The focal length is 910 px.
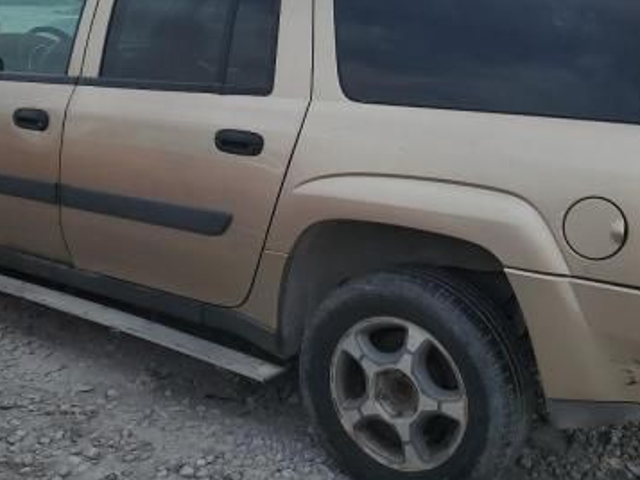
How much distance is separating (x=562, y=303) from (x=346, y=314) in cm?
69

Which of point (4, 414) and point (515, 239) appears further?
point (4, 414)

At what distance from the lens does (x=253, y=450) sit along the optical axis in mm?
3215

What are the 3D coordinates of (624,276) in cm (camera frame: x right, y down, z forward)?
(80, 9, 240)

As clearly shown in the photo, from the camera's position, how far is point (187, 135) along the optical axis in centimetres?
314

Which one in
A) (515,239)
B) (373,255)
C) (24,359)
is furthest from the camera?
(24,359)

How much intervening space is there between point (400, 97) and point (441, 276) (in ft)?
1.84

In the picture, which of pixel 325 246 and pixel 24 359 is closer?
pixel 325 246

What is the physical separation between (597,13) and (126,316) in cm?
204

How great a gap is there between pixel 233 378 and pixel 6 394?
88 cm

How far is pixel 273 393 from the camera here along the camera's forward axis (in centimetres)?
367

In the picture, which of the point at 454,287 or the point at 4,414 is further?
the point at 4,414

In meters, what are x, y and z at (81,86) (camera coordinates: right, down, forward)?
(-0.93, -0.60, 3.50)

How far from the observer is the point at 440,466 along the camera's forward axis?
9.17ft

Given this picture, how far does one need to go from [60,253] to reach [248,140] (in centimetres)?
115

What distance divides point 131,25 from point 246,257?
41.8 inches

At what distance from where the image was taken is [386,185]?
2.73m

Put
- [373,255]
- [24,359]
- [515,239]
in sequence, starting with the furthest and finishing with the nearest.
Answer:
[24,359], [373,255], [515,239]

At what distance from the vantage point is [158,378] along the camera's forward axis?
3.73 metres

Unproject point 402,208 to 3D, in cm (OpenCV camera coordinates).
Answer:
(24, -9, 269)

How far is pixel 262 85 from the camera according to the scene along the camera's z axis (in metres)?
3.04

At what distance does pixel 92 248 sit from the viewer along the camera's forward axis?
11.7ft

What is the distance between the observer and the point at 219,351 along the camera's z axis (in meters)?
3.20
